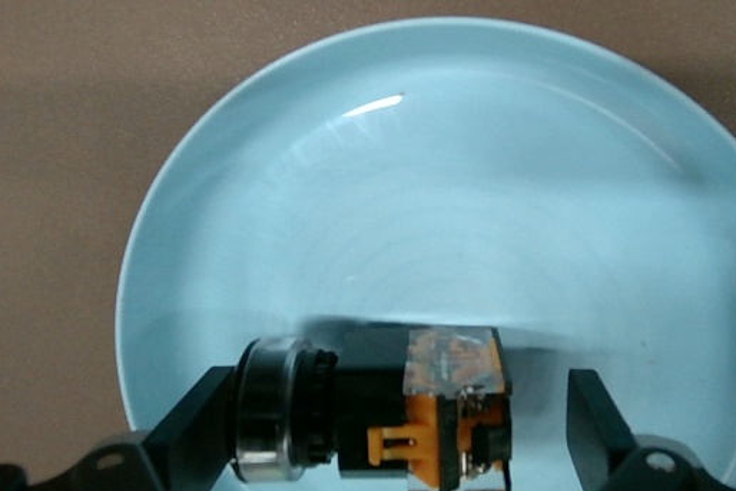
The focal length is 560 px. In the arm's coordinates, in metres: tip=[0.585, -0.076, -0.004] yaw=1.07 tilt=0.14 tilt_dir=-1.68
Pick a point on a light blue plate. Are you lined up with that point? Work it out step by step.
Light blue plate: pixel (425, 169)
Where the gripper would land: (403, 399)
Gap right in the image ≈ 0.009 m
Gap up in the image ≈ 0.070 m
Image right, in the arm's axes = (cos(yaw), sin(yaw)) = (cos(1.07), sin(1.07)) = (0.480, 0.877)
Image up, in the arm's axes = (-sin(yaw), cos(yaw)) = (-0.877, 0.480)
Move = gap right * image right + gap up * image up = 0.009 * (0.480, 0.877) + 0.070 * (-0.877, 0.480) = (-0.057, 0.041) m
New position = tip + move = (0.585, -0.076) + (-0.057, 0.041) = (0.528, -0.035) m
Distance to move = sqrt((-0.057)^2 + 0.041^2) = 0.070 m
Lined up (within 0.02 m)? 0.070 >= 0.02, so no
